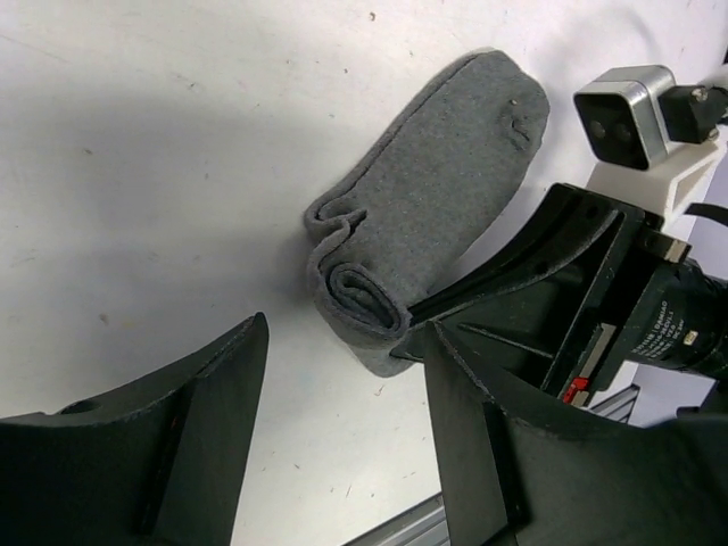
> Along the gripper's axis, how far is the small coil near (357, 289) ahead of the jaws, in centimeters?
4 centimeters
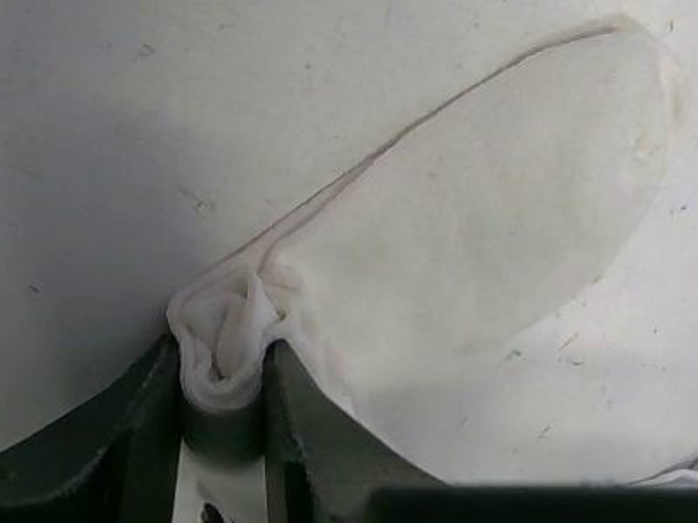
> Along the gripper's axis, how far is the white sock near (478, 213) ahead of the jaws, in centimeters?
4 centimeters
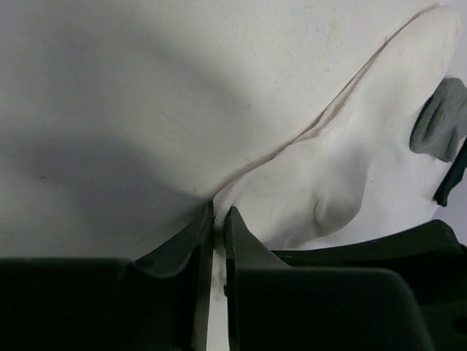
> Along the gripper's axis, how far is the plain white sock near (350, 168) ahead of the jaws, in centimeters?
7 centimeters
